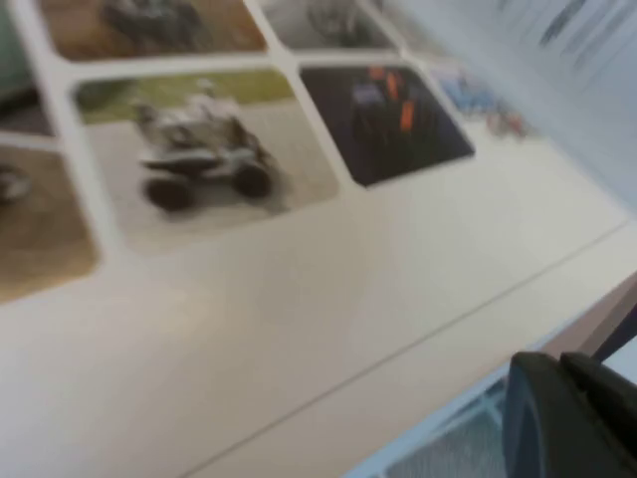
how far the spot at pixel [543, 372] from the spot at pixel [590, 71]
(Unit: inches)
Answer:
5 in
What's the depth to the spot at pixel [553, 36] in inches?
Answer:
8 in
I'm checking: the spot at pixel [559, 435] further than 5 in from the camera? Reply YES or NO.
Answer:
NO
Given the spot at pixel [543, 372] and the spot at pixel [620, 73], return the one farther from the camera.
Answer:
the spot at pixel [620, 73]
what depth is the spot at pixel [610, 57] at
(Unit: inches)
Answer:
7 in
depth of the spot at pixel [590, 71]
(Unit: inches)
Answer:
7 in
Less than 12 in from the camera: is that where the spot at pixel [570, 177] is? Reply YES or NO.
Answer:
YES
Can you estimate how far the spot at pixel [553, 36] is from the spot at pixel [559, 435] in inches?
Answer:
6 in
